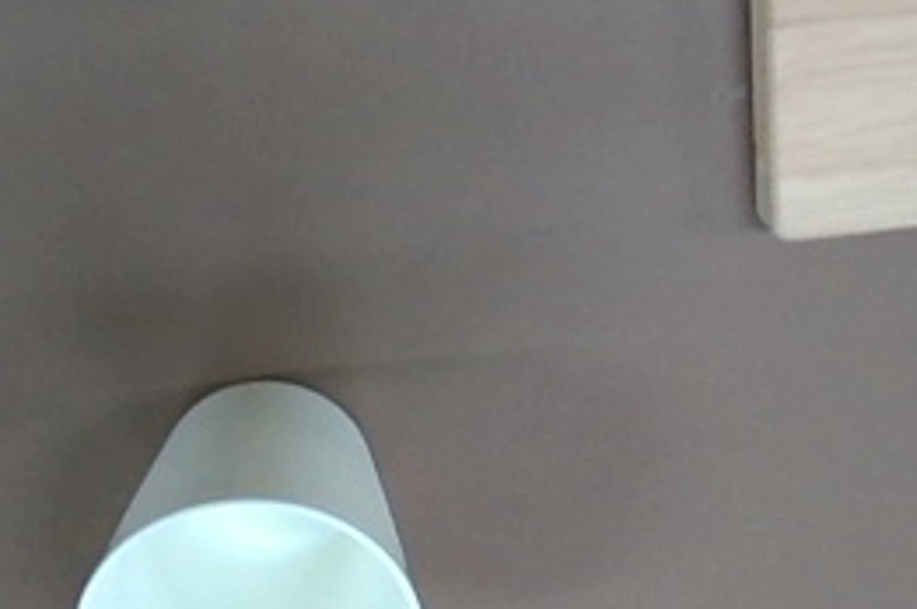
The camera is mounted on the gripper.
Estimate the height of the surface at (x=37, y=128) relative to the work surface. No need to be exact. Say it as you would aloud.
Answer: Zero millimetres.
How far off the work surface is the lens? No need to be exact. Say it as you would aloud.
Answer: Three hundred twenty-eight millimetres.
